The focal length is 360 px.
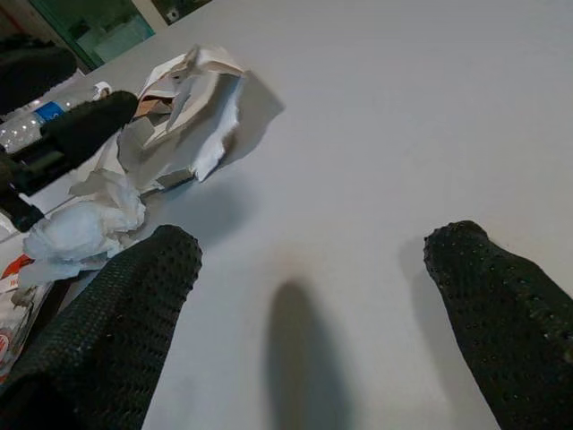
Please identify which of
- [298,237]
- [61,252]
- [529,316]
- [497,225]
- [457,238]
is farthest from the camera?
[61,252]

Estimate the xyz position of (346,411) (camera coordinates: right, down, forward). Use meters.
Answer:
(0.017, 0.054, 0.097)

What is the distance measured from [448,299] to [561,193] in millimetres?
57

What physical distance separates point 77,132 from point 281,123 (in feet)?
0.37

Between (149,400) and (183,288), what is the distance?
0.03m

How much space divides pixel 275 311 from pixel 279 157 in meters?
0.10

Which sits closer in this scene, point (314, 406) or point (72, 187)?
point (314, 406)

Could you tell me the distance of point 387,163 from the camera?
0.501ft

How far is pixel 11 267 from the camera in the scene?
258mm

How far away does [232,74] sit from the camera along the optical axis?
22.7 cm

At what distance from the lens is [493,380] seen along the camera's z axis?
71 millimetres

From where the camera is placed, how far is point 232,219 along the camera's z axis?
0.607 ft

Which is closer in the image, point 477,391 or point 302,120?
point 477,391

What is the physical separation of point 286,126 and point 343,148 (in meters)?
0.06

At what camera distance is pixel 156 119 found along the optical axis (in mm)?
294

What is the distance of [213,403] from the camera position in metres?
0.12

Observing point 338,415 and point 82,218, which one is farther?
point 82,218

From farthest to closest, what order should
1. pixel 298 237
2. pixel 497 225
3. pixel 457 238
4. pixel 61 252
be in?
pixel 61 252, pixel 298 237, pixel 497 225, pixel 457 238

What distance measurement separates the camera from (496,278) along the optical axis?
2.74 inches

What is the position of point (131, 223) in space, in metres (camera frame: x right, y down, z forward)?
(-0.092, 0.007, 0.216)

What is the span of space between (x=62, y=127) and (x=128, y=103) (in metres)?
0.04

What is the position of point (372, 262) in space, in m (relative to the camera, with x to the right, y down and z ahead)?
(0.030, 0.017, 0.124)

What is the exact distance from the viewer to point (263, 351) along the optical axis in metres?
0.12
